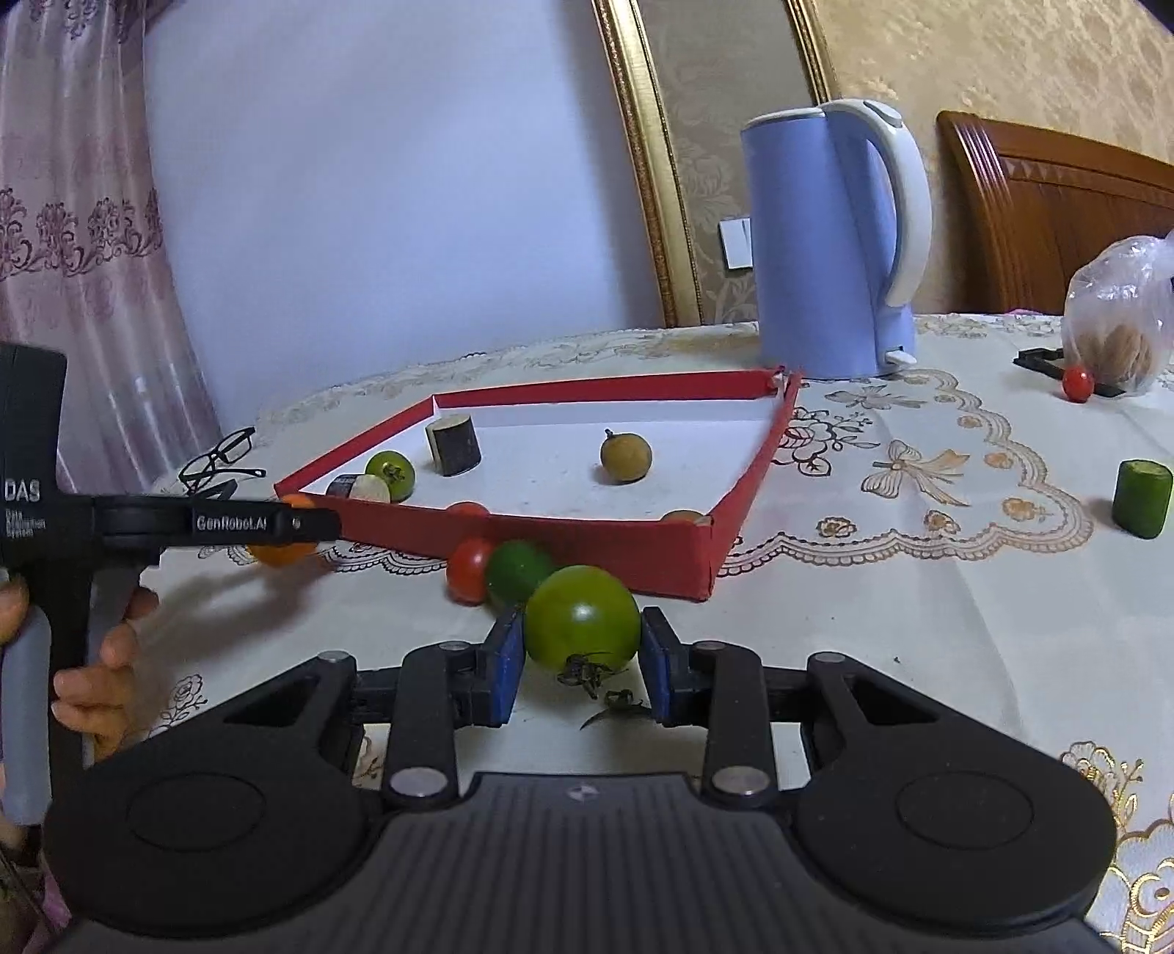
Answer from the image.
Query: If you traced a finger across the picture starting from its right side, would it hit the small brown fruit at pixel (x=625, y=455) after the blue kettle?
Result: yes
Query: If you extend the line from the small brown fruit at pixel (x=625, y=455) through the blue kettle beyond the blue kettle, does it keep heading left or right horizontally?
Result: right
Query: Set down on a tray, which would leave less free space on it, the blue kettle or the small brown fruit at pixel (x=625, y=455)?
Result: the blue kettle
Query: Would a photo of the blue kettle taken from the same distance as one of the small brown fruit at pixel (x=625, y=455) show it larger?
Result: yes
